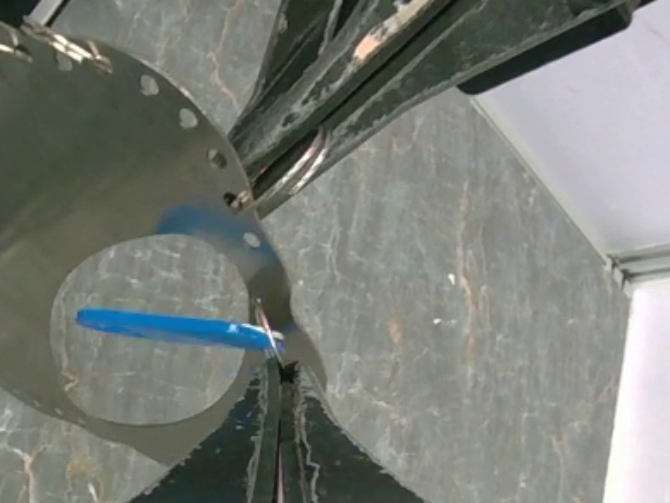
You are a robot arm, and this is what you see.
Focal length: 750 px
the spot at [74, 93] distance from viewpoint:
138 mm
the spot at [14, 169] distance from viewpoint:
147 mm
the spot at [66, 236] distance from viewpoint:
152 mm
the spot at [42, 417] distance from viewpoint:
377 mm
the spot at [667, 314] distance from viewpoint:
915 mm
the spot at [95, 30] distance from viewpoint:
447 mm
